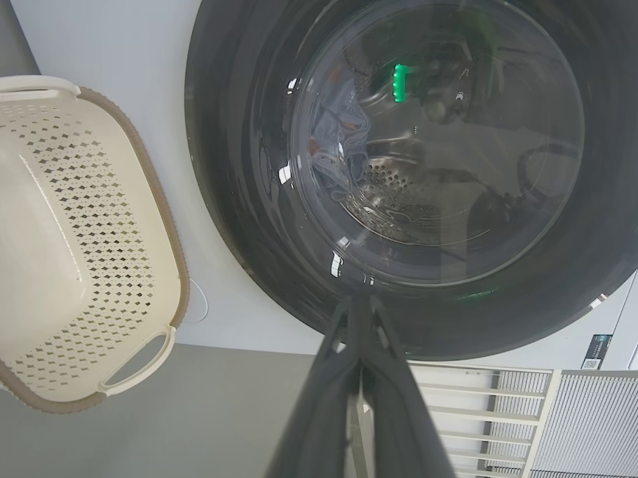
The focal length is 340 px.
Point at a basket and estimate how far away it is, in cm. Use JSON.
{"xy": [56, 289], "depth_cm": 41.6}
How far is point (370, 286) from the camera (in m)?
0.40
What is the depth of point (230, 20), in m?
0.28
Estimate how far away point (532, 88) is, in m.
0.31
